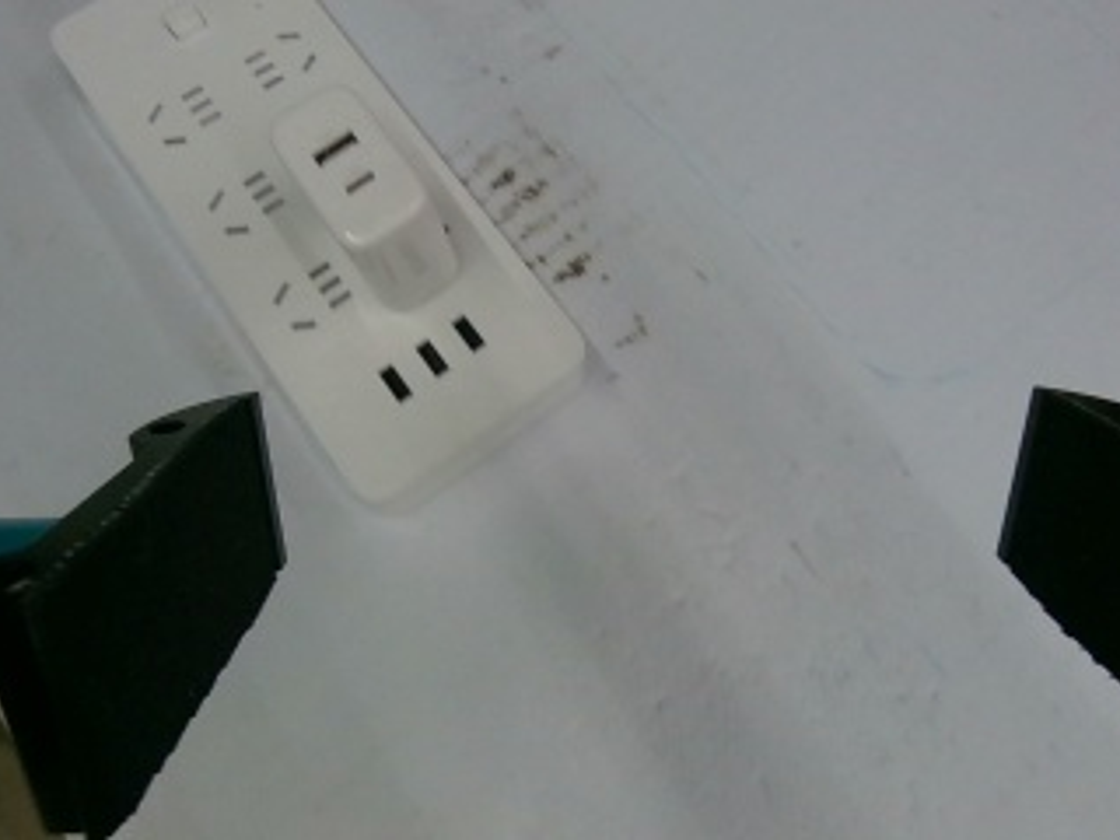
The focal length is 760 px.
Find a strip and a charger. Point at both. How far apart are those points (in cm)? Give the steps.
Strip: at (330, 278), depth: about 24.6 cm
Charger: at (362, 211), depth: about 21.4 cm
Offset across the image: about 2.3 cm
Depth offset = 24.6 - 21.4 = 3.2 cm
Total distance = sqrt(offset across the image^2 + depth offset^2) = sqrt(2.3^2 + 3.2^2) = 3.9 cm
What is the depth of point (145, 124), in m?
0.26
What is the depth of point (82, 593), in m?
0.06
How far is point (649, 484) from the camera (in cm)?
25.9
